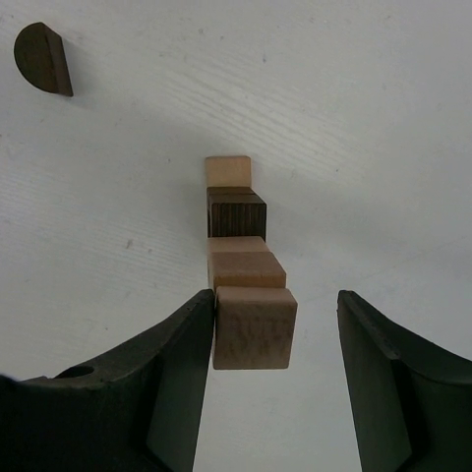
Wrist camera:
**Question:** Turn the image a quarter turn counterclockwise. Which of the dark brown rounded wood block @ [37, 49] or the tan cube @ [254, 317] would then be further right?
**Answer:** The tan cube.

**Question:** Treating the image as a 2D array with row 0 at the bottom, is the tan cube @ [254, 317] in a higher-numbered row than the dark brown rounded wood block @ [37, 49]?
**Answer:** No.

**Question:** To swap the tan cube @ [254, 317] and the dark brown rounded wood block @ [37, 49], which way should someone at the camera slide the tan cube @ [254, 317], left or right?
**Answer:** Left.

